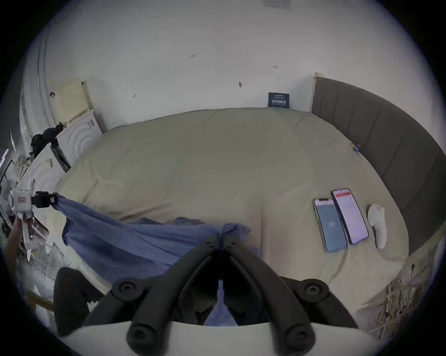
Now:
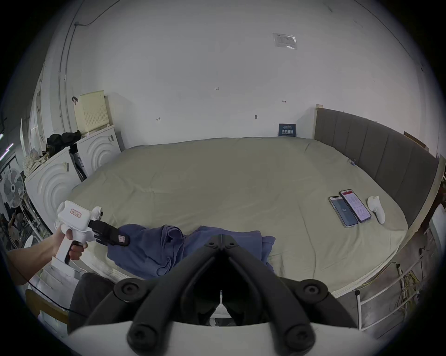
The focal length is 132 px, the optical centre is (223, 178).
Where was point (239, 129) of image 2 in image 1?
[221, 99]
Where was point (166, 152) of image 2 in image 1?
[138, 131]
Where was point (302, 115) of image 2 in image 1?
[298, 83]
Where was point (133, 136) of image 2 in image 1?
[113, 116]
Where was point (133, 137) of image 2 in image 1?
[112, 117]
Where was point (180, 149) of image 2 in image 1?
[152, 127]
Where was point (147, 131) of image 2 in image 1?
[125, 110]
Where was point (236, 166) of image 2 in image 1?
[198, 147]
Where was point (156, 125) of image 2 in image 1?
[133, 102]
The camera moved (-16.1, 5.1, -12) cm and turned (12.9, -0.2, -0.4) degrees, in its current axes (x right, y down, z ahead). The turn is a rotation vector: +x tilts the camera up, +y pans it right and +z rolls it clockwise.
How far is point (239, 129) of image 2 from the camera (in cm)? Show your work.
Match in image 1: (221, 99)
Lens distortion: too large to triangulate
Estimated depth ≈ 118.5 cm
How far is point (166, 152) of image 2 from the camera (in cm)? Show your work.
Match in image 1: (138, 131)
Lens distortion: too large to triangulate
Estimated depth ≈ 95.8 cm
